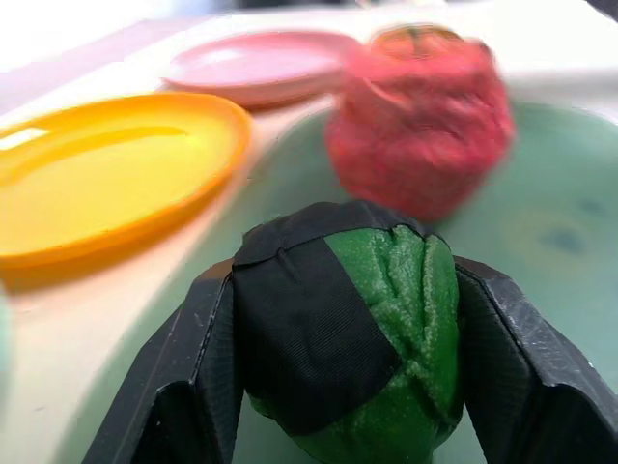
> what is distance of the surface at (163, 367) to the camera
around 0.062 metres
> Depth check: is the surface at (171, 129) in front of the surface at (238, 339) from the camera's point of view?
no
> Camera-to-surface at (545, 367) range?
around 0.060 metres
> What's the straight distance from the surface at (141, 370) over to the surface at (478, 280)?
around 0.064 metres
